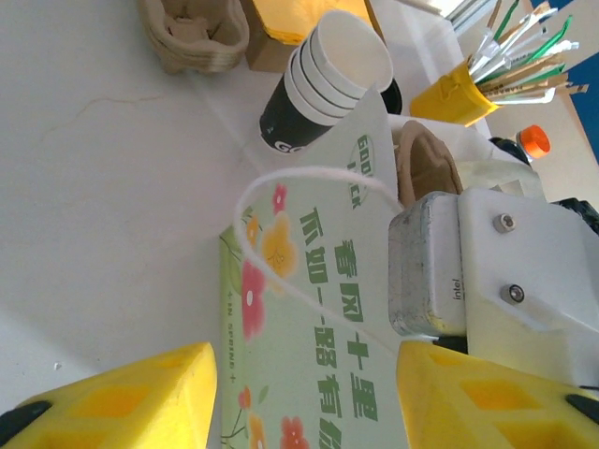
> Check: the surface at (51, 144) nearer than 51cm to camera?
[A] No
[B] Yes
B
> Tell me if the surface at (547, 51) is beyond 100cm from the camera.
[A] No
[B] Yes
A
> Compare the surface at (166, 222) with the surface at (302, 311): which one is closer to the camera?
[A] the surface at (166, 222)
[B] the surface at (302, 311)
B
